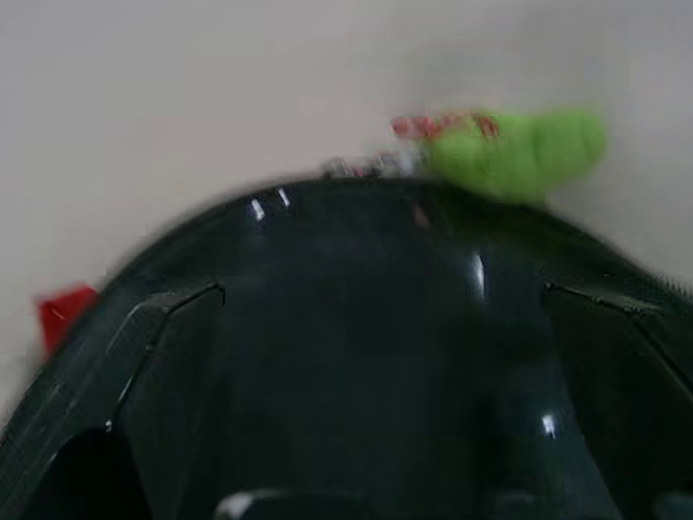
Find the distance between the point at <557, 296> and the camera. (Unit: cm) Just the number.
=> 10.2
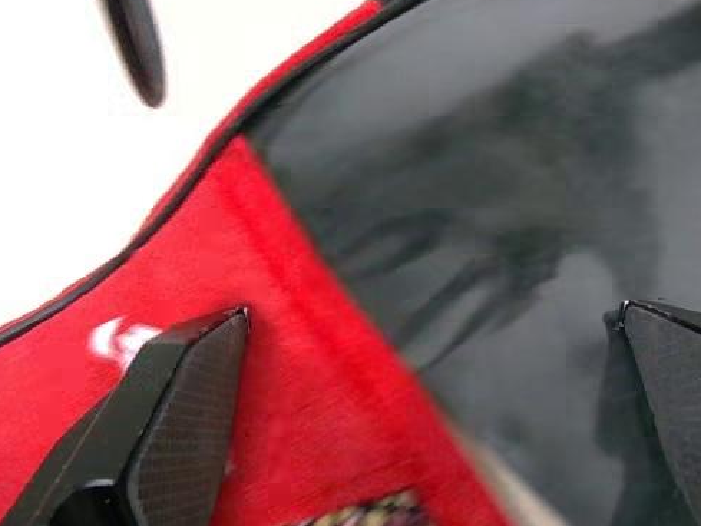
Find the distance between the point at <364, 328> and the camera. (Unit: cm) Just the number.
=> 10.0
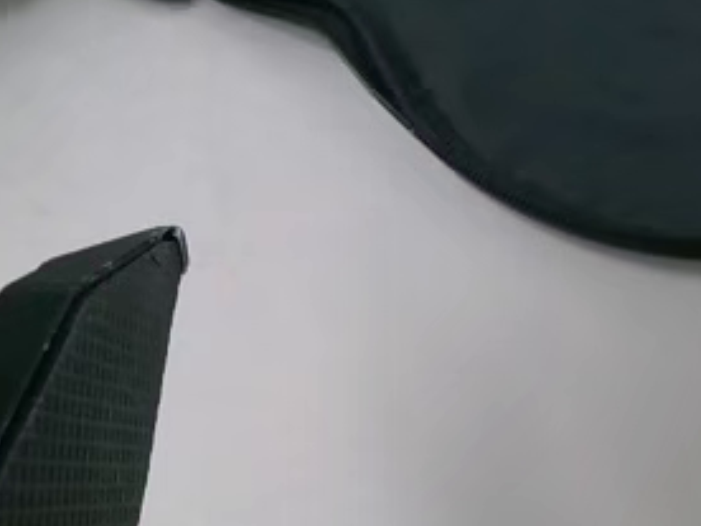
Find the distance between the point at <572, 435> and the camera. (Unit: cm) Just the number.
=> 22.2
